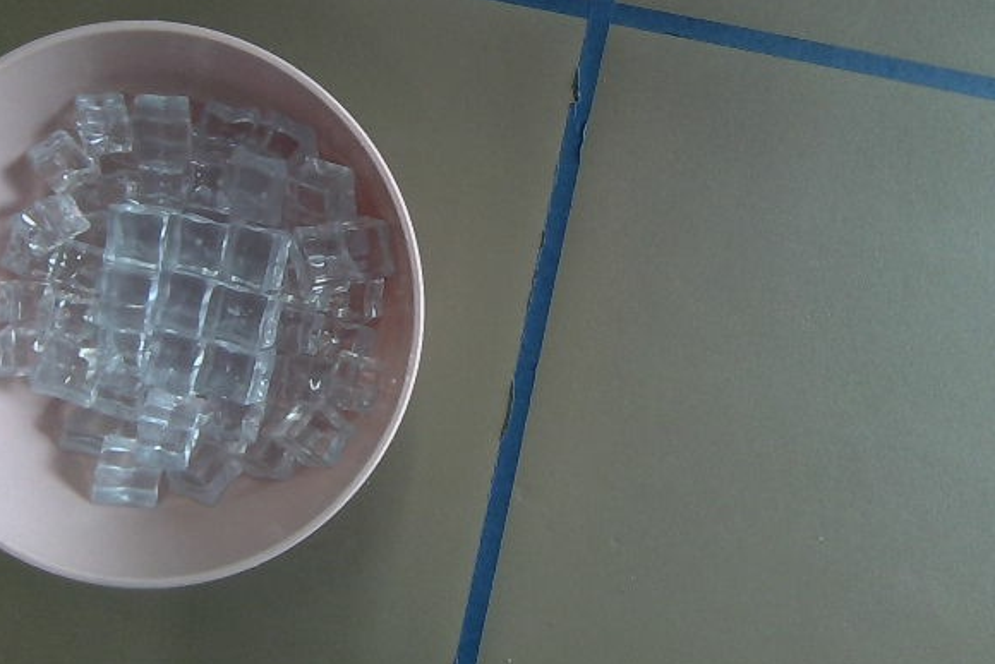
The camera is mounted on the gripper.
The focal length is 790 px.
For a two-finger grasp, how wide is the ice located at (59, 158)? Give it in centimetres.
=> Something like 2.2 cm.
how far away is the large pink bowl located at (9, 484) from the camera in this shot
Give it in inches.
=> Looks like 12.2 in.
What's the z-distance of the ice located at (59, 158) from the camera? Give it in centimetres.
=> About 32.6 cm from the camera.
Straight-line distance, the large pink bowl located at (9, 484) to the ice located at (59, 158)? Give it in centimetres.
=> About 13.1 cm apart.
